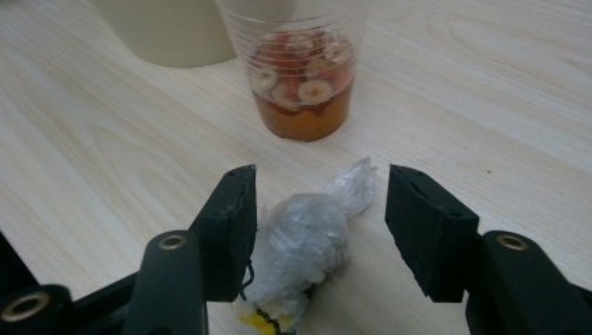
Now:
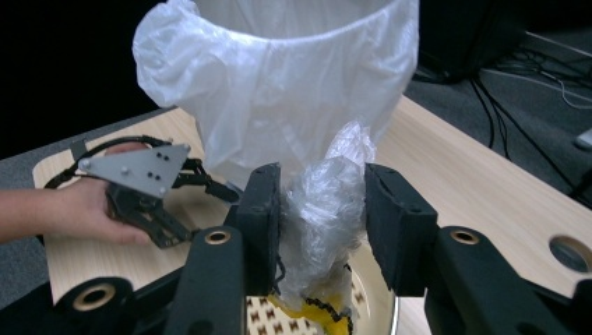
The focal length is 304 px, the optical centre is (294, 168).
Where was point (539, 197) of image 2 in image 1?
out of view
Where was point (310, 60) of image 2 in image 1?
out of view
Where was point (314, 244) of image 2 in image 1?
moved
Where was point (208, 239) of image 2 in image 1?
on the gripper
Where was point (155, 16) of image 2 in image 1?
out of view
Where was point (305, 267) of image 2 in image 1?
moved
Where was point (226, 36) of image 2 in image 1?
out of view
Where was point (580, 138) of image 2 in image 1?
out of view
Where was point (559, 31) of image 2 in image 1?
out of view
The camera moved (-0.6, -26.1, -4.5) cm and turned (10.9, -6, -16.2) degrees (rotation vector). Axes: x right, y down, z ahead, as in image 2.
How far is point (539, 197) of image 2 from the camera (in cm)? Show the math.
Same point in image 1: out of view, so can't triangulate
Depth by eye ≈ 41.3 cm
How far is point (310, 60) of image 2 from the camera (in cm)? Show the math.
Same point in image 1: out of view, so can't triangulate
Depth by eye ≈ 21.8 cm
